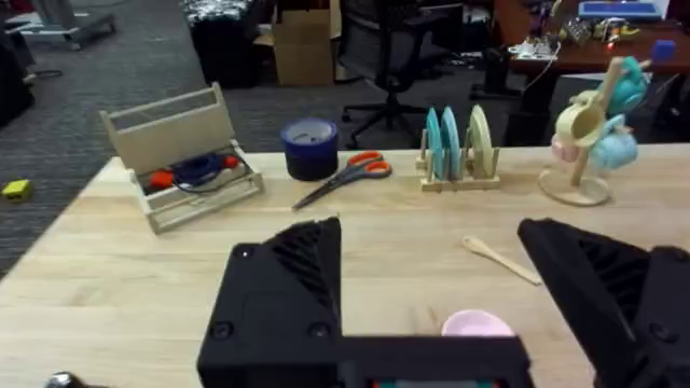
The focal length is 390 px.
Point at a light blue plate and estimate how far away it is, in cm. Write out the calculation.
Location: (449, 128)
Edges: (446, 107), (457, 179)
Size in pixels = √((457 - 446)² + (179 - 107)²) = 73 px
Actual size ≈ 11.5 cm
Distance = focal length · actual size / size in pixels = 390 · 11.5 / 73 = 61.4 cm
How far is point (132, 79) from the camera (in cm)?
353.5
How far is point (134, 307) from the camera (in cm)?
49.3
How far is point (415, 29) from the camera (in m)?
1.945
